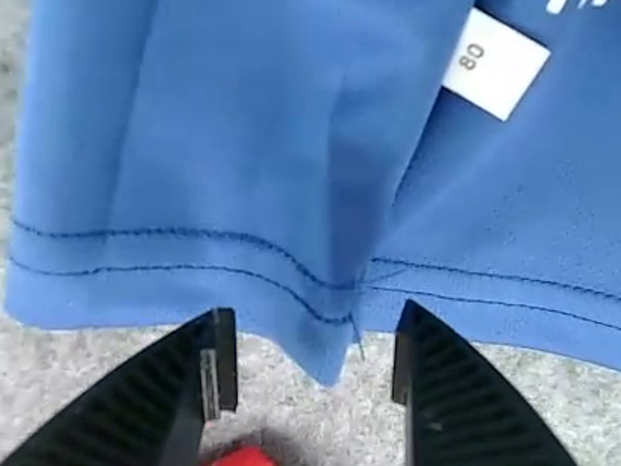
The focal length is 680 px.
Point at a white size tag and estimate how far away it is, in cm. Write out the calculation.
Location: (497, 65)
Edge pixels: (470, 102), (512, 29)
Span in pixels = √((512 − 470)² + (102 − 29)²) = 84 px
Actual span ≈ 1.6 cm
Distance = focal length × actual span / span in pixels = 680 × 1.6 / 84 = 13.0 cm
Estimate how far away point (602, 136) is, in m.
0.150
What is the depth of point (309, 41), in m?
0.136
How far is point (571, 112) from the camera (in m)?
0.147
